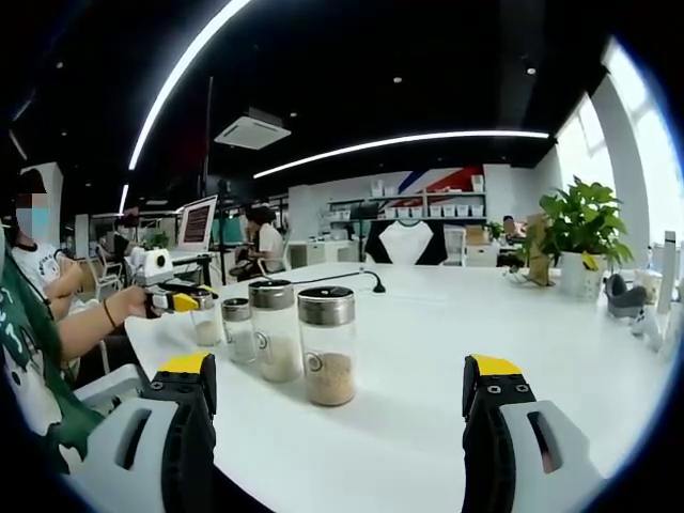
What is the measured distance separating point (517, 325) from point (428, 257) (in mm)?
860

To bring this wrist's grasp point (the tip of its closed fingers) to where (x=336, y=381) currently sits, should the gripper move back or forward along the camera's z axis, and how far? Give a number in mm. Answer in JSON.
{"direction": "forward", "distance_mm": 66}

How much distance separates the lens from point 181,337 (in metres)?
0.327

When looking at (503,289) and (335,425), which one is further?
(503,289)

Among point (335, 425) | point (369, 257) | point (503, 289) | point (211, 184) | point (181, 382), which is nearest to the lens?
point (181, 382)

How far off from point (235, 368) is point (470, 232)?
320.5 cm

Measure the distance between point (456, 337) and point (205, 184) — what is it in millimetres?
1135

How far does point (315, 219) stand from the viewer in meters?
5.948

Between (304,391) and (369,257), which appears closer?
(304,391)

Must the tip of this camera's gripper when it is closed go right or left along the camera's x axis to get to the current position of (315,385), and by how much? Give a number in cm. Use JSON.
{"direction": "left", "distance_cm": 3.5}

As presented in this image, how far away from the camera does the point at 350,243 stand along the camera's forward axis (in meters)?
4.395

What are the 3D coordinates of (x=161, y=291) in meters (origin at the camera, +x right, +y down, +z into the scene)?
(-0.304, 0.059, 0.294)

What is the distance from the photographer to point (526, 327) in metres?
0.307

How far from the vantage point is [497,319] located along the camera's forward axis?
37.2cm

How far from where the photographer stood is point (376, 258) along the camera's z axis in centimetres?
130.1

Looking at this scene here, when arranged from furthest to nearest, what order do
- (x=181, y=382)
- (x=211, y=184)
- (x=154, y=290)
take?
(x=211, y=184), (x=154, y=290), (x=181, y=382)

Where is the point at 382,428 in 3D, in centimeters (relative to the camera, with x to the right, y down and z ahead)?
(3.9, 15.8, 16.2)

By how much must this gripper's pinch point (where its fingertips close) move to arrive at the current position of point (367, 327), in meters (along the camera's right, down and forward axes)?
(0.039, 0.077, 0.279)

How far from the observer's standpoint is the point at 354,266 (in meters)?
1.169

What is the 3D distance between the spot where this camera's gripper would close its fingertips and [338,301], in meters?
0.064

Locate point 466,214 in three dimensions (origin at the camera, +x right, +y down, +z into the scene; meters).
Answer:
(2.778, -0.939, 4.354)

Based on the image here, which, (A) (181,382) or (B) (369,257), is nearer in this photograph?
(A) (181,382)

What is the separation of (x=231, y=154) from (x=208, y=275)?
3.879m

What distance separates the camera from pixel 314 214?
5.964m

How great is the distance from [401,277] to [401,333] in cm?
52.1

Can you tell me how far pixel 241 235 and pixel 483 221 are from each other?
467.5 centimetres

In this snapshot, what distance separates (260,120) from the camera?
2.503 meters
